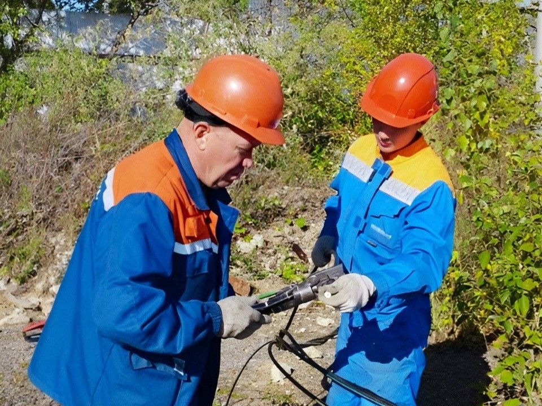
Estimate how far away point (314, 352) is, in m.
5.172
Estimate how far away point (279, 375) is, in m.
4.703
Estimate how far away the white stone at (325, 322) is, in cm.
591.8
